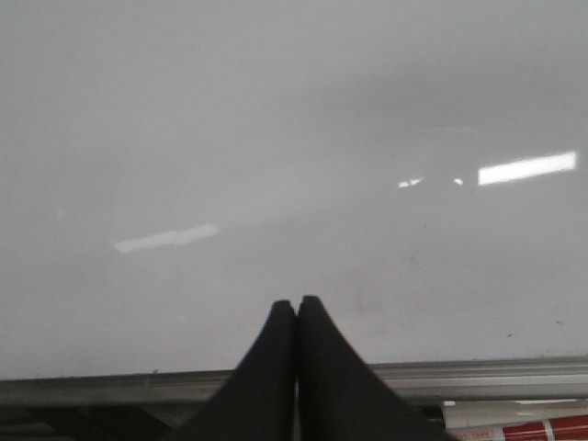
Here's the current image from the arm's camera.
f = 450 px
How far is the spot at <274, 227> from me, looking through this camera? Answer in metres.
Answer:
0.247 m, roughly.
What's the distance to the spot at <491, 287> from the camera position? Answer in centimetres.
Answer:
Approximately 21.5 cm.
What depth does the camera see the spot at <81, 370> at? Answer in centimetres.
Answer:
The camera is 31.2 cm from the spot at <81, 370>.
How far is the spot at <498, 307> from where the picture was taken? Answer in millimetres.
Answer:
That's 216 mm.
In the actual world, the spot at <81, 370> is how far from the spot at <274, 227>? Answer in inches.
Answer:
That's roughly 7.1 in.
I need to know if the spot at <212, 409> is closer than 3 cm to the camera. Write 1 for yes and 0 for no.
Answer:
0
